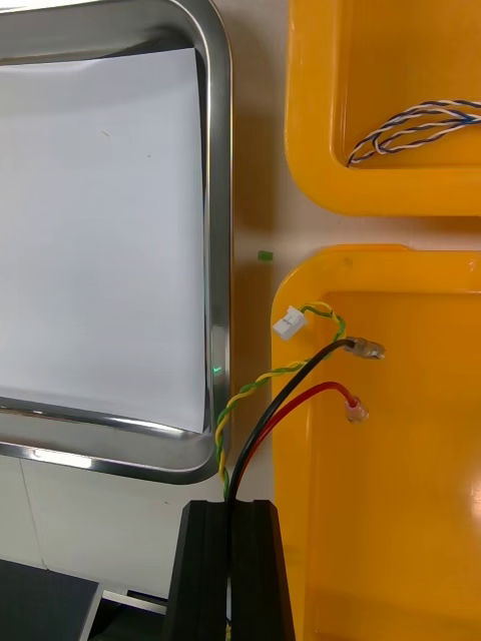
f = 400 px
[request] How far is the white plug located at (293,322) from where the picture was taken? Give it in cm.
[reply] 14.3 cm
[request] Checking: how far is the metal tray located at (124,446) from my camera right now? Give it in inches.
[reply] 9.9 in
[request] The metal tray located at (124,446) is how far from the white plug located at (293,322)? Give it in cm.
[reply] 16.2 cm
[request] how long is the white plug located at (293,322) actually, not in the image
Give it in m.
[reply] 0.012 m
